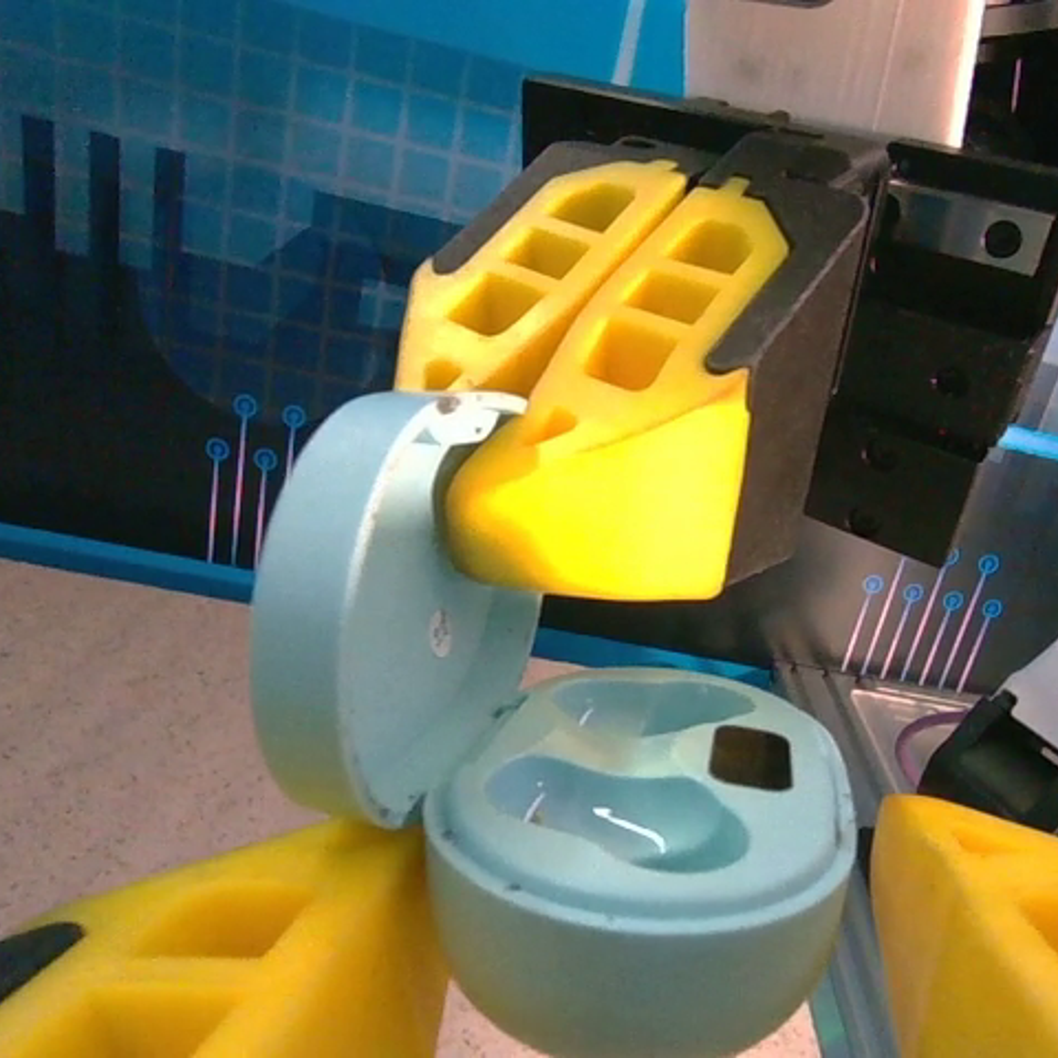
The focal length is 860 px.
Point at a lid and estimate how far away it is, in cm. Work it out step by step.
Location: (386, 655)
Endpoints: (395, 393), (395, 825)
Size in the image = 825 − 393 = 432 px
Physical size ≈ 3.9 cm
Depth = focal length × physical size ÷ size in the image = 860 × 3.9 ÷ 432 = 7.8 cm
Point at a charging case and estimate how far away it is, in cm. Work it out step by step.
Location: (642, 827)
Endpoints: (291, 479), (787, 1017)
Size in the image = √((787 − 291)² + (1017 − 479)²) = 732 px
Physical size ≈ 6.1 cm
Depth = focal length × physical size ÷ size in the image = 860 × 6.1 ÷ 732 = 7.2 cm
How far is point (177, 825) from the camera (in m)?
0.426
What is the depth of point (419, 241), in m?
0.610
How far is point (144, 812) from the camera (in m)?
0.430
